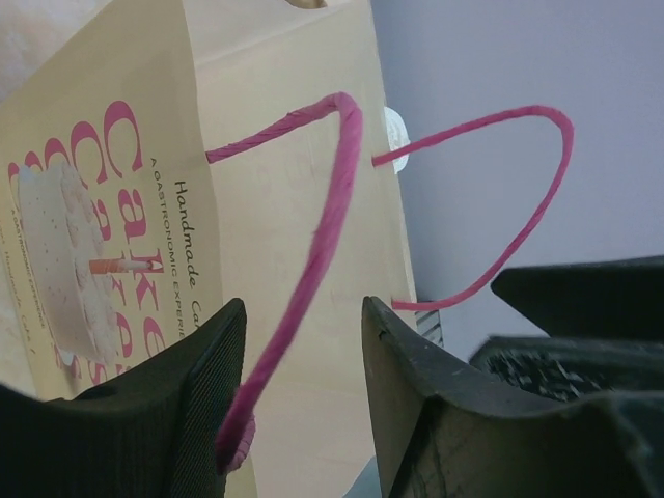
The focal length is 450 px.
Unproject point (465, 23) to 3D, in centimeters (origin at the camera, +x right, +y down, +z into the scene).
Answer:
(21.4, -36.4, 73.3)

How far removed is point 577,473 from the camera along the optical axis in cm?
3.7

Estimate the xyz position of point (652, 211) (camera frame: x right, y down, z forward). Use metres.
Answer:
(0.441, -0.052, 0.644)

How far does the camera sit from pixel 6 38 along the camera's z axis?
12.81 inches

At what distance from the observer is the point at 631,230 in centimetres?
66.3

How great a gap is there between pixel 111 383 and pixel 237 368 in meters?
0.051

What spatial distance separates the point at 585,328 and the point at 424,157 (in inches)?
26.32

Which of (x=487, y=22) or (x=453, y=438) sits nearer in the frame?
(x=453, y=438)

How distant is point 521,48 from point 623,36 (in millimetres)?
128

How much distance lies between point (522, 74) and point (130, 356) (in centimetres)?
70.8

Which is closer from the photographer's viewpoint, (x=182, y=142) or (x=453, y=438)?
(x=453, y=438)

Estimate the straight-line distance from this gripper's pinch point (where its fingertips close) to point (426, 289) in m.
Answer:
0.762

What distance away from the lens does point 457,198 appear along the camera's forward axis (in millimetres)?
806

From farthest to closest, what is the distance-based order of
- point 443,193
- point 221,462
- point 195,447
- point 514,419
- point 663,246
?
1. point 443,193
2. point 663,246
3. point 221,462
4. point 195,447
5. point 514,419

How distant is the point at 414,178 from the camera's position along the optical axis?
84.5cm

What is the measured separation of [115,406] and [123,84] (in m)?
0.133

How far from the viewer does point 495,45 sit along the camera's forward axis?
715 millimetres

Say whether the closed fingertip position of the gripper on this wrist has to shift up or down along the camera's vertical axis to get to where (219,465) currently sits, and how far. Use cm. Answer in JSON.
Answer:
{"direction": "down", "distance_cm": 2.9}

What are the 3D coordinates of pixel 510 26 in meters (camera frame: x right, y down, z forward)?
(0.271, -0.339, 0.696)

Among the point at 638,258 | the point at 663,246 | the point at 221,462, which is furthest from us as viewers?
the point at 663,246

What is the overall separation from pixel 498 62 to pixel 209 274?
2.333 feet

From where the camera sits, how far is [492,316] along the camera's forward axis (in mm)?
818

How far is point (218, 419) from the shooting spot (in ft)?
0.323

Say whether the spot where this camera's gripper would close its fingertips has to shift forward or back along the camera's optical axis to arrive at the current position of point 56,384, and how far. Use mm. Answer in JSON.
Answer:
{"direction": "forward", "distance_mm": 145}

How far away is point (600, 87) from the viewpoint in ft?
2.125

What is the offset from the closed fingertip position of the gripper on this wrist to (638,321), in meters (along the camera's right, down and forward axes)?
(0.129, 0.009, 0.032)

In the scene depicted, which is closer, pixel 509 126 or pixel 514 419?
pixel 514 419
